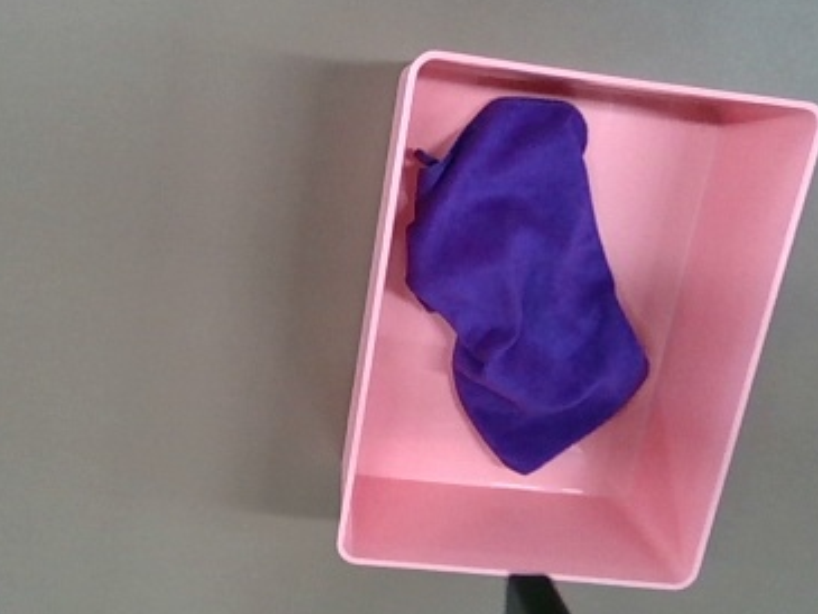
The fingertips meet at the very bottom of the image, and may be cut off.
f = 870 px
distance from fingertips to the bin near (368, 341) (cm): 37
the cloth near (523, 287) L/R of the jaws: right
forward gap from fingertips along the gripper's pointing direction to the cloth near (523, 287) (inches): 17
